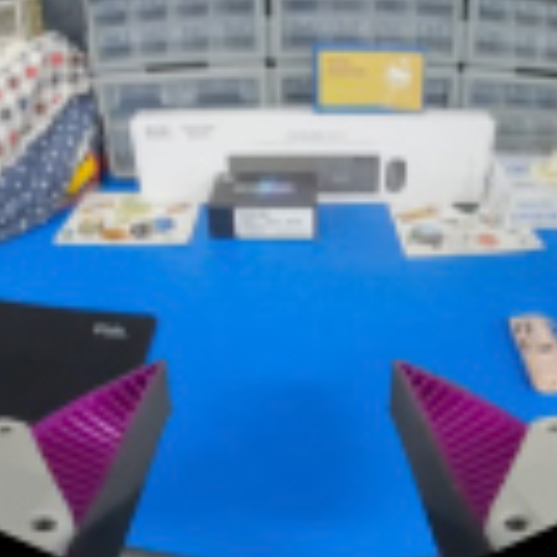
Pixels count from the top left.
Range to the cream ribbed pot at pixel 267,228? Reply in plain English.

The camera can't see the cream ribbed pot from here.

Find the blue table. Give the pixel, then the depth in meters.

288,340, 0.471m

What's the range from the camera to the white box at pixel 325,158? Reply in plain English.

That's 0.634m.

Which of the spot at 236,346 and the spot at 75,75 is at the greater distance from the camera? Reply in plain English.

It's the spot at 75,75.

